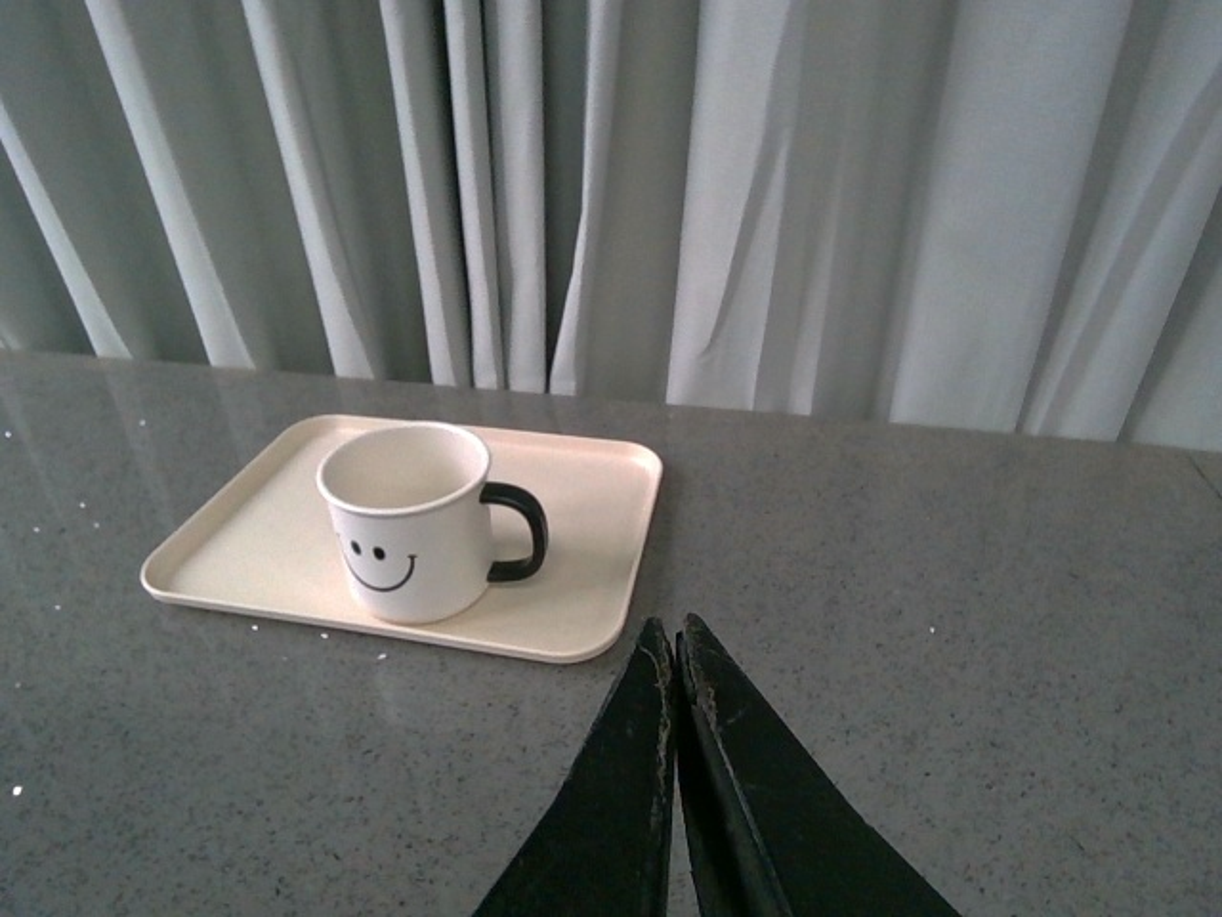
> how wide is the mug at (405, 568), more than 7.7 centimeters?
yes
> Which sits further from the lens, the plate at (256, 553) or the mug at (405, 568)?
the plate
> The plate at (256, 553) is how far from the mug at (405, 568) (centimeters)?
15.1 centimeters
